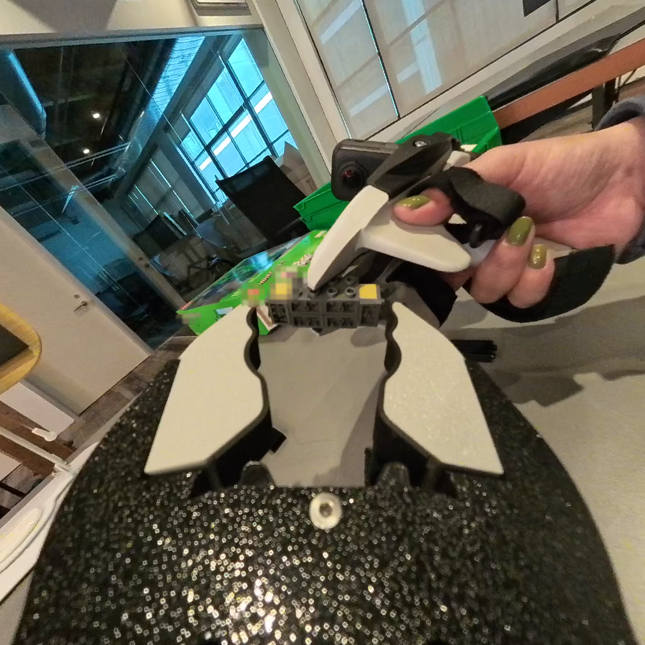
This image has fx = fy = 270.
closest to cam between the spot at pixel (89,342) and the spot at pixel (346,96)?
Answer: spot at pixel (89,342)
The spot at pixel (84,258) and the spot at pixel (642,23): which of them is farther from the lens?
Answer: spot at pixel (84,258)
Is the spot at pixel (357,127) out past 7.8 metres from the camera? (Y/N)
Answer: N
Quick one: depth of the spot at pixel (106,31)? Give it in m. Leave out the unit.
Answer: 2.17
